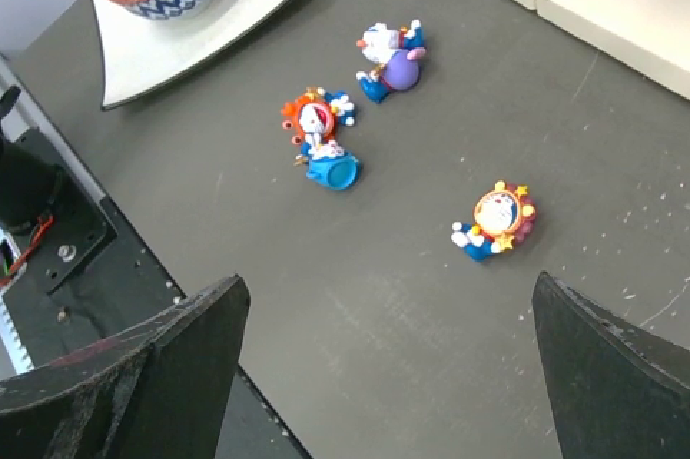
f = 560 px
> Is the list [the sun-faced toy located at (504, 213), the purple toy located at (398, 50)] already sorted by image x from largest to smallest, with x growing rightward?
Yes
> Should I tell a person facing the camera to turn to their left from the purple toy located at (398, 50) to find the sun-faced toy located at (504, 213)?
Yes
